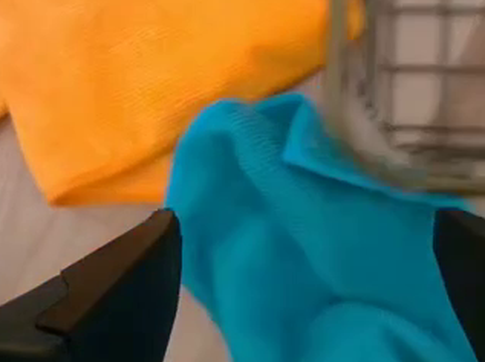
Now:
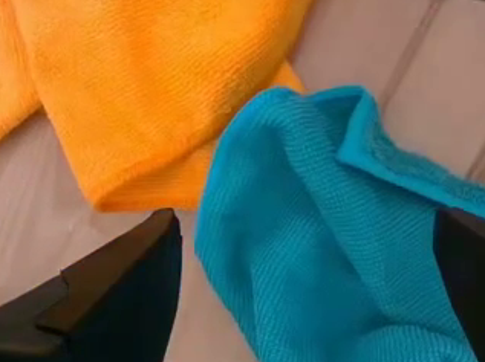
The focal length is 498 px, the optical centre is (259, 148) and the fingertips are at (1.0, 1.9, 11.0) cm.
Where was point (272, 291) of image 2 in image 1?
[236, 282]
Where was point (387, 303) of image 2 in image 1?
[336, 279]
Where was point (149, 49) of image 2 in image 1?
[106, 69]
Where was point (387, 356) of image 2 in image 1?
[339, 330]
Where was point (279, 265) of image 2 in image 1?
[239, 257]
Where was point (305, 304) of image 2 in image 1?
[265, 290]
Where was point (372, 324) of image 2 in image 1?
[325, 302]
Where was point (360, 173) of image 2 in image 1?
[303, 172]
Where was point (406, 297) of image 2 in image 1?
[353, 277]
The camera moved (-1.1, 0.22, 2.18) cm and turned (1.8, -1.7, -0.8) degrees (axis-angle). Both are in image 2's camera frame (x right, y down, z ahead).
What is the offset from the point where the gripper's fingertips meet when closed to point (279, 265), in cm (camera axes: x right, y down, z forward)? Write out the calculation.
Same point in image 1: (239, 257)
Lens distortion: small
With the camera's turn undone = (239, 257) rotated by (-1.8, 1.7, 0.8) degrees = (252, 273)
Shift in x = 252 − 279 = -27 px
Pixels from centre = 252 − 259 = -7 px
Depth = (focal length × move right − pixels from centre × move ahead) ÷ shift = (498 × (-1.1) − (-7) × 2.18) ÷ (-27) = (-547.8 − (-15.26)) ÷ (-27) = -532.54 ÷ (-27) = 19.7 cm
Right of the camera = (x − centre x) × depth ÷ focal length = (279 − 259) × 19.7 ÷ 498 = 0.8 cm
Down from the camera = (y − centre y) × depth ÷ focal length = (265 − 148) × 19.7 ÷ 498 = 4.6 cm
From the fingertips = (right, down, depth) − fingertips = (0.8, 4.6, 19.7) − (1.0, 1.9, 11.0) = (-0.2, 2.7, 8.7) cm
If I closed now, would that point be between the fingertips? no
